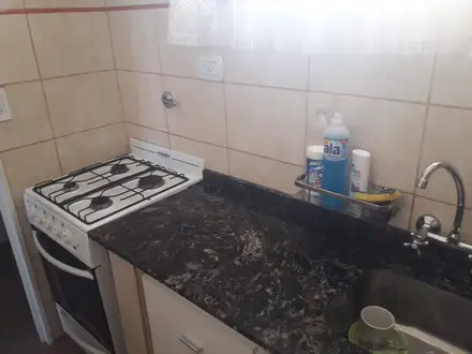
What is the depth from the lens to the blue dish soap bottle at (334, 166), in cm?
110.9
